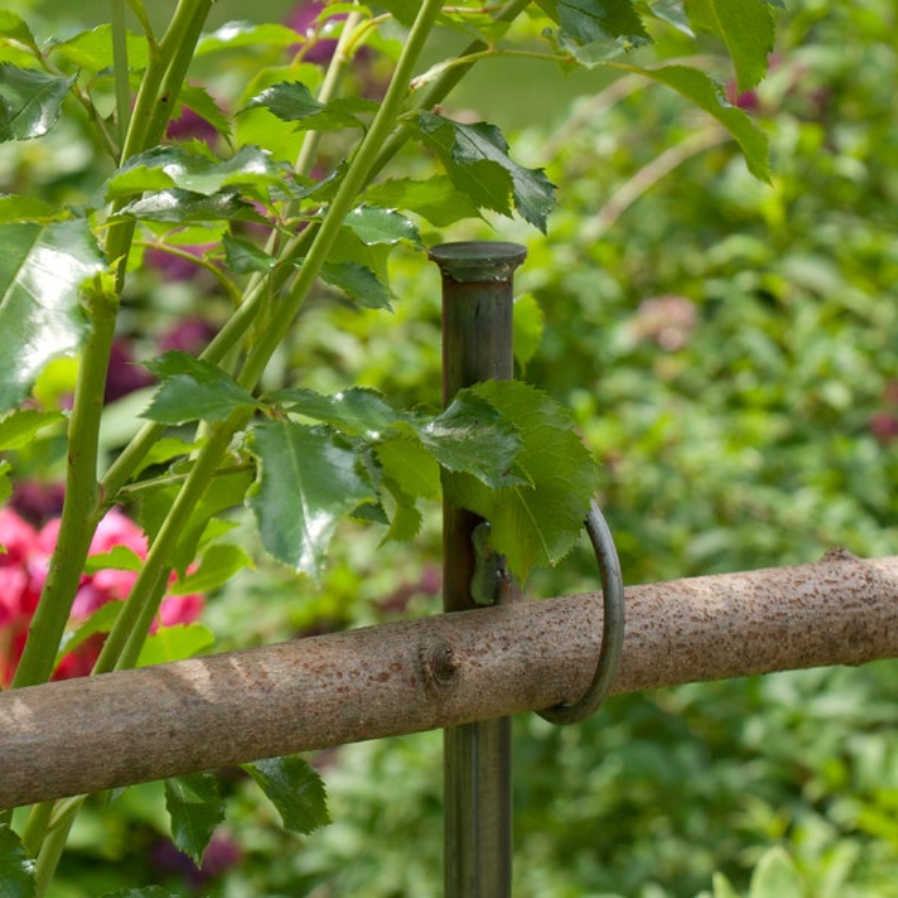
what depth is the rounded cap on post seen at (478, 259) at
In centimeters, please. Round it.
65 cm, roughly.
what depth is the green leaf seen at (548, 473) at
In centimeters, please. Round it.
61 cm, roughly.
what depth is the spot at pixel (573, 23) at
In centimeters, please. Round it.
58 cm, roughly.
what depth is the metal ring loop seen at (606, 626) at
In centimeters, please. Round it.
62 cm, roughly.
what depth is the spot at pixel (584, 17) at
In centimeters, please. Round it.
58 cm, roughly.
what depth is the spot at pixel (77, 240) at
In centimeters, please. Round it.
53 cm, roughly.
